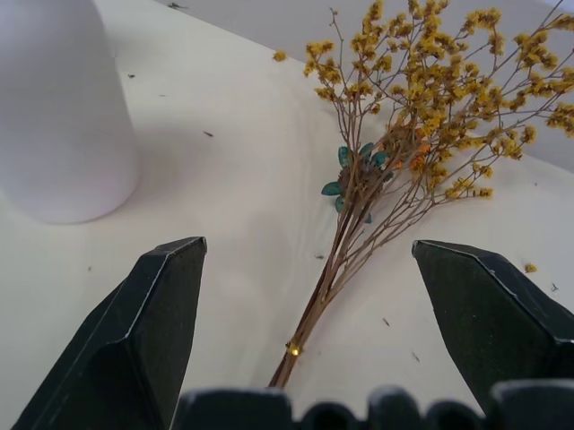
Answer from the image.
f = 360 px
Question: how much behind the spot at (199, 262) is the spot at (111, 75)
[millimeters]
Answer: 85 mm

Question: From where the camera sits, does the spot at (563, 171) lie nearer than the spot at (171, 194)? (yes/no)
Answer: no

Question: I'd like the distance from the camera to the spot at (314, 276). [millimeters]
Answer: 210 mm

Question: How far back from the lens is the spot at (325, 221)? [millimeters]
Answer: 237 mm

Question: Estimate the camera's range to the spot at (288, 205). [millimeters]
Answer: 243 mm

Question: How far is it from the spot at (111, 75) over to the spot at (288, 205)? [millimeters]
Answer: 130 mm

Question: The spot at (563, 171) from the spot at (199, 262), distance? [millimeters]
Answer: 343 mm

